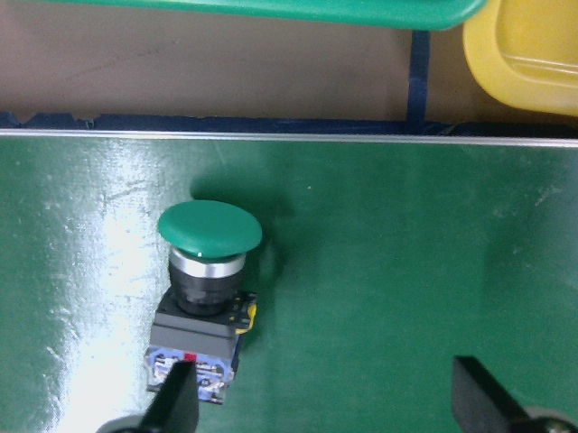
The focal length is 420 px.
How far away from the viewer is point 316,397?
0.653ft

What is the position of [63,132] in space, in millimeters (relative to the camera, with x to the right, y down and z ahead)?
(-94, -35, 173)

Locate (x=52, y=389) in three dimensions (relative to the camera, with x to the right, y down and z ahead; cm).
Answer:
(-11.6, 8.5, 20.4)

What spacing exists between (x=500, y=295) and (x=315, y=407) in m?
0.10

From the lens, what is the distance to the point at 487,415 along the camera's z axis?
0.387 ft

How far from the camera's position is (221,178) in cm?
17.1

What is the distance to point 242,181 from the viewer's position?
6.72 inches

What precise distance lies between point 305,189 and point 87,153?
0.09 m

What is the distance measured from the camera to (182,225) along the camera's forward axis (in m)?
0.16

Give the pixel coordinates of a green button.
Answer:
(209, 270)

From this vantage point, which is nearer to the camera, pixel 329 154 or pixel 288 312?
pixel 329 154

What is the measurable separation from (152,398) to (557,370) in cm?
19.0

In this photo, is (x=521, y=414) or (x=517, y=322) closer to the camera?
(x=521, y=414)

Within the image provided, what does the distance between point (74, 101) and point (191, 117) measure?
6.5 centimetres

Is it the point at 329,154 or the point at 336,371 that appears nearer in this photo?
the point at 329,154

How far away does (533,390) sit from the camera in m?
0.19

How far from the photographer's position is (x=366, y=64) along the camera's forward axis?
0.719 feet

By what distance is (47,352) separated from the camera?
0.20 meters
